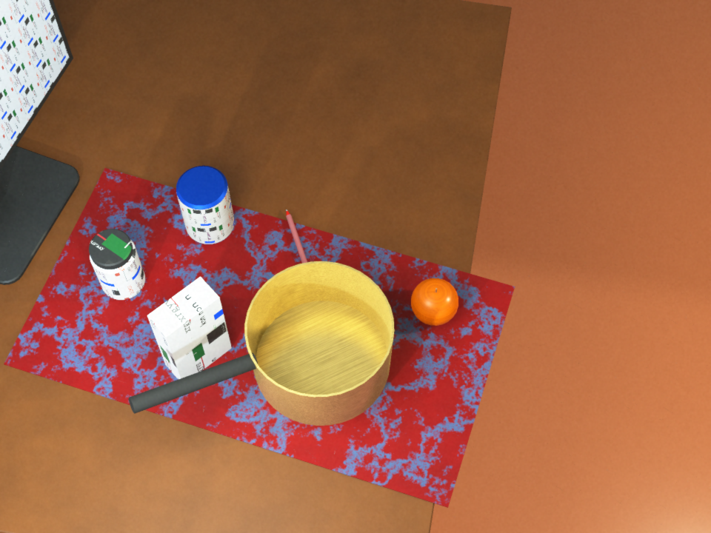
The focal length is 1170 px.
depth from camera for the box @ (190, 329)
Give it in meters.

Somewhere near 1.53 m.

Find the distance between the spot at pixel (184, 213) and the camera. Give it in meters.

Depth: 1.69 m.

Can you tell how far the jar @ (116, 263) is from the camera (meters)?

I'd estimate 1.61 m.

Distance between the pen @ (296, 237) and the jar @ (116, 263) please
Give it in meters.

I'd say 0.28 m.

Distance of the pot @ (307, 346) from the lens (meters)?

That's 1.66 m.

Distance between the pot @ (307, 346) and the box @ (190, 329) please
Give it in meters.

Roughly 0.20 m.

